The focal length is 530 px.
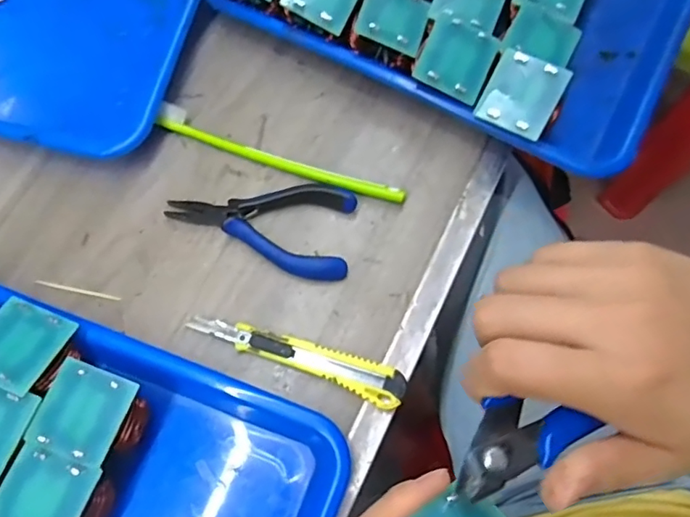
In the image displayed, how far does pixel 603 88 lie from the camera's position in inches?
16.03

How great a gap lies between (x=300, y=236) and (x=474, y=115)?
0.462 feet

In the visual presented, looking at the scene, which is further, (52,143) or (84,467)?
(52,143)

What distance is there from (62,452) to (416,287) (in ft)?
0.737

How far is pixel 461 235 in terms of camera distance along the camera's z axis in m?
0.363

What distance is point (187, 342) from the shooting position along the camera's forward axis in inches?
13.41

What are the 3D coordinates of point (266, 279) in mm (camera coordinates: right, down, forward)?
(-52, 15, 355)

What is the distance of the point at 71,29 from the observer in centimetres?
42.8

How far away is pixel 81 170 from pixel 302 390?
224 mm

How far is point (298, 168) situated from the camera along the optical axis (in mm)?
374

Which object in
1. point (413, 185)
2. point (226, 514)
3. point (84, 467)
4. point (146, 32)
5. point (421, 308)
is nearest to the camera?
point (84, 467)

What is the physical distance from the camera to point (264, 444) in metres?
0.318

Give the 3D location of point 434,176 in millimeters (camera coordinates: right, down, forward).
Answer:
(63, -57, 381)

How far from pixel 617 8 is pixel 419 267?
0.279 metres

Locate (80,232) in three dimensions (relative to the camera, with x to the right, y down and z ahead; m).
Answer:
(-0.182, -0.017, 0.370)

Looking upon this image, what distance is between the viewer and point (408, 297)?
1.146 ft

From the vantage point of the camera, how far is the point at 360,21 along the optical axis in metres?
0.367

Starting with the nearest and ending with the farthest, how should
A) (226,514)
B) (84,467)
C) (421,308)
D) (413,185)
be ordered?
(84,467), (226,514), (421,308), (413,185)

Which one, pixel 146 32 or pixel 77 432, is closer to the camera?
pixel 77 432

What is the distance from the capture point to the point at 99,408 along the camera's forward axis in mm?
281

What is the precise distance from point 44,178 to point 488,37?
322 mm

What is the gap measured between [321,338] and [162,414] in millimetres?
107

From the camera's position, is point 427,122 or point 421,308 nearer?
point 421,308
